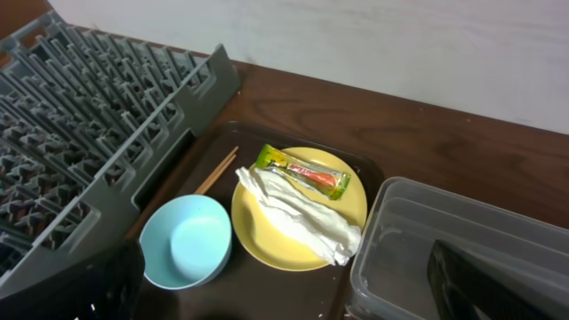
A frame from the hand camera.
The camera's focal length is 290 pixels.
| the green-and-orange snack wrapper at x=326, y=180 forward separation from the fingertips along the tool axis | 29.9 cm |
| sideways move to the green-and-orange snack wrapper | 6.3 cm to the right |
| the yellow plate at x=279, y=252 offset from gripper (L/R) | 0.5 cm to the left |
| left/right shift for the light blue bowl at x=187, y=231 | 13.7 cm to the left |
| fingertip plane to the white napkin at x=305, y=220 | 23.3 cm |
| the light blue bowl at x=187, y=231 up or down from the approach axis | down |
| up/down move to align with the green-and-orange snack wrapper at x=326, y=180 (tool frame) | 13.3 cm down |
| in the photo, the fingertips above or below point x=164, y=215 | below |
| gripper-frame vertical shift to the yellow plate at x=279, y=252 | 19.7 cm down |
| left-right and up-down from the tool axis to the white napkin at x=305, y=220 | 2.8 cm to the right; 15.5 cm down |
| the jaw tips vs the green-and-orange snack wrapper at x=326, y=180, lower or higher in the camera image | lower |
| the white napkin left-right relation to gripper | right |
